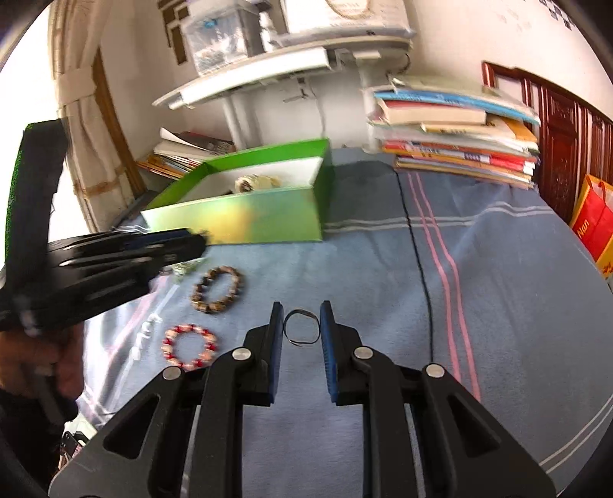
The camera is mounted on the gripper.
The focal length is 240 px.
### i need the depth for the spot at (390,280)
Its depth is about 21.5cm.

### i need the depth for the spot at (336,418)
Its depth is about 13.0cm.

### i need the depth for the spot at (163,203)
Its depth is about 34.8cm.

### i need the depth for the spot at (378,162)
Its depth is about 42.0cm.

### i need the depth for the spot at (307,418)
Its depth is about 13.4cm.

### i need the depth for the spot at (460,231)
Its depth is about 24.0cm.

